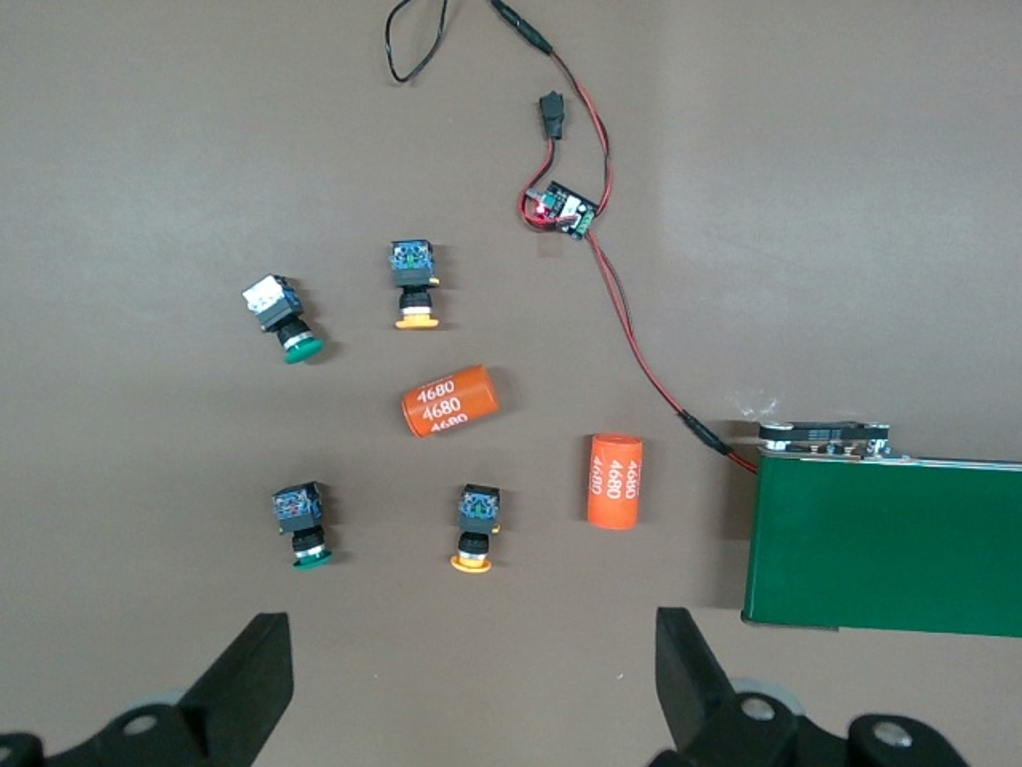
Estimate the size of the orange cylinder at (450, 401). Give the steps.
Real span ≈ 8.2 cm
Endpoints: (407, 417), (492, 386)
Apparent span = sqrt((492 - 407)^2 + (417 - 386)^2) = 90 px
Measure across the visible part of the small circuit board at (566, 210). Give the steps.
Real span ≈ 5.2 cm
Endpoints: (540, 195), (589, 224)
Apparent span = sqrt((589 - 540)^2 + (224 - 195)^2) = 57 px
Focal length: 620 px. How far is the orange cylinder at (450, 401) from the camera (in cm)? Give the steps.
Depth = focal length * real span / apparent span = 620 * 8.2 / 90 = 56.5 cm
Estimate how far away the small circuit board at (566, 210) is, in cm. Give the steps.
Depth = focal length * real span / apparent span = 620 * 5.2 / 57 = 56.6 cm
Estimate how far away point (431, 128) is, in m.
0.562
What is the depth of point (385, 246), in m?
0.579
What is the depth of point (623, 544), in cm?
60.8
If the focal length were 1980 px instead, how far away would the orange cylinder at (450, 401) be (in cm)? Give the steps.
Depth = focal length * real span / apparent span = 1980 * 8.2 / 90 = 180.4 cm
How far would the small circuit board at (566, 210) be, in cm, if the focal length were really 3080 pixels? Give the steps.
Depth = focal length * real span / apparent span = 3080 * 5.2 / 57 = 281.0 cm
